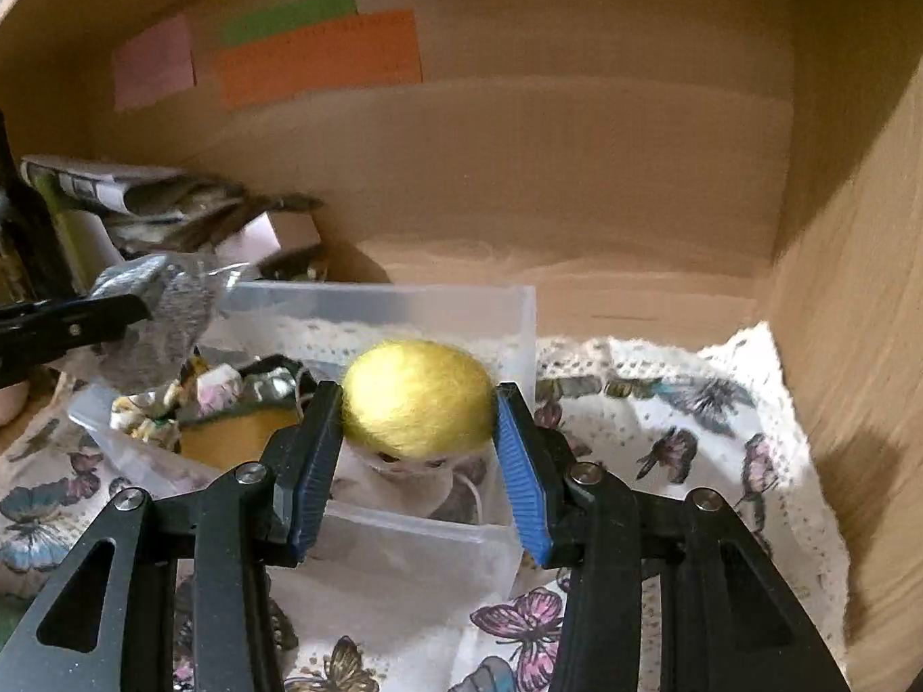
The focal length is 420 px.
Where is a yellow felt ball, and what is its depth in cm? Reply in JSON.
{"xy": [416, 399], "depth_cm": 10.4}
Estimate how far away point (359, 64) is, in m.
0.31
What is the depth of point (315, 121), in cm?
34.3
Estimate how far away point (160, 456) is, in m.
0.16
